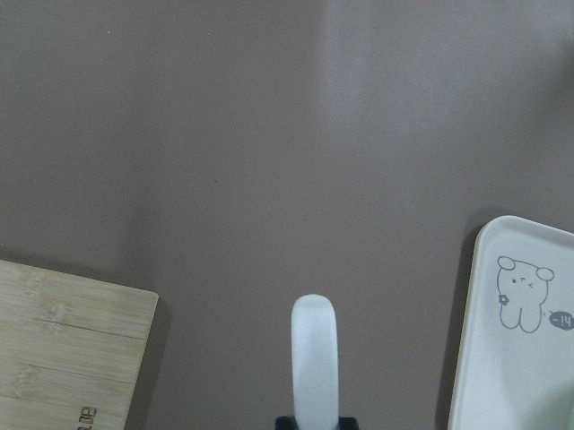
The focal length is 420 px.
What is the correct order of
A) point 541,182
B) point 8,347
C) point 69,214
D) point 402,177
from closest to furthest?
point 8,347 → point 69,214 → point 402,177 → point 541,182

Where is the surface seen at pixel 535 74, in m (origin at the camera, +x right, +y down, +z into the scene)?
(0.254, -0.146, 0.425)

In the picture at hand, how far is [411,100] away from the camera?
393 mm

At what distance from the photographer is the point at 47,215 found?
31.7 cm

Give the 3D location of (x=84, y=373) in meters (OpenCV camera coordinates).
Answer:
(-0.140, 0.108, 0.288)

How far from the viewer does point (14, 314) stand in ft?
0.938

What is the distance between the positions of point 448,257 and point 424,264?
0.081ft

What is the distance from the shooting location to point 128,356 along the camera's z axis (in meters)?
0.296

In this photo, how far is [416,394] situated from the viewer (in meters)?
0.346

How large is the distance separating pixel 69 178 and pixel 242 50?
181mm

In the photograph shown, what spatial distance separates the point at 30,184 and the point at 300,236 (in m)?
0.214

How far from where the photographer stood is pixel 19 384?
279 millimetres

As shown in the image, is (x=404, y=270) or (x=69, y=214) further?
(x=404, y=270)

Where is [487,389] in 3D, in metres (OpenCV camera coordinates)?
(0.171, 0.148, 0.357)

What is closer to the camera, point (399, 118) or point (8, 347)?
point (8, 347)

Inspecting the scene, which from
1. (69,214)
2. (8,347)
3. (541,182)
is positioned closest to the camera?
(8,347)

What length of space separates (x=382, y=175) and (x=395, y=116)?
5.8 centimetres

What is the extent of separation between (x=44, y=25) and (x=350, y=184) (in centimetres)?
28.7

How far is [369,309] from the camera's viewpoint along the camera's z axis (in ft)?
1.153

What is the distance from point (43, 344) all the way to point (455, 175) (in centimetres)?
36.2

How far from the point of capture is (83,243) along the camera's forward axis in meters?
0.319

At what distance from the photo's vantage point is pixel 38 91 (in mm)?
331

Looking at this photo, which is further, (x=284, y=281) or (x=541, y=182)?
(x=541, y=182)
